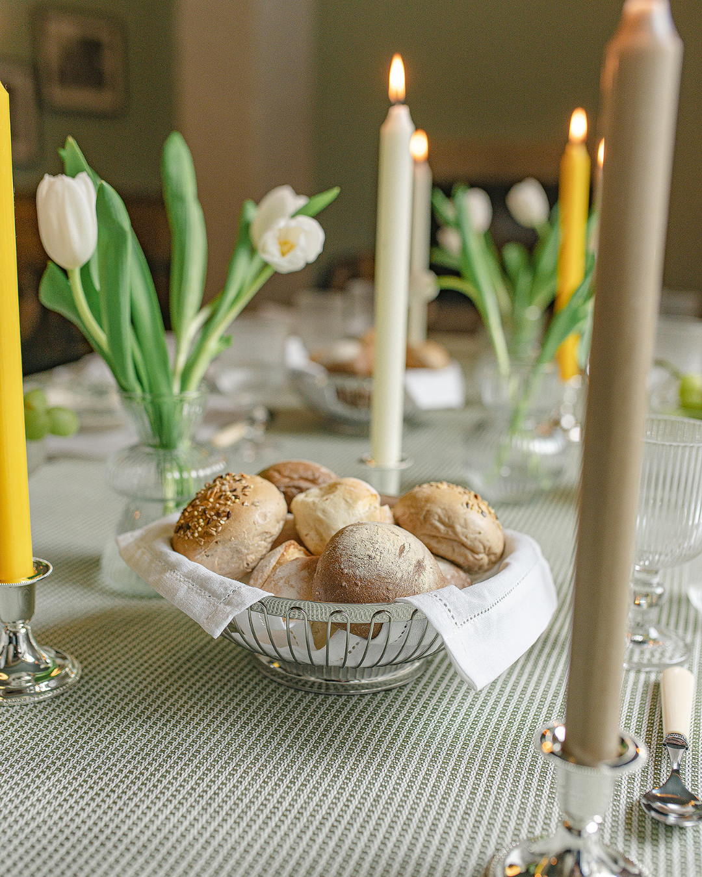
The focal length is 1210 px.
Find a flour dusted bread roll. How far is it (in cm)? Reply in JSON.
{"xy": [375, 566], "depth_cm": 72.1}
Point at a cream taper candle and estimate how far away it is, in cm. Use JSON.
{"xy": [391, 276], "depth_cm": 91.4}
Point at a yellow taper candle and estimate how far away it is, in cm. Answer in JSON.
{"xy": [571, 230], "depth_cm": 122.9}
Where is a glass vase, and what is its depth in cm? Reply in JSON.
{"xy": [156, 473], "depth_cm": 94.3}
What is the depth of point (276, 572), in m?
0.753
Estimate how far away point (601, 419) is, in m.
0.558
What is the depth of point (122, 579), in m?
0.927
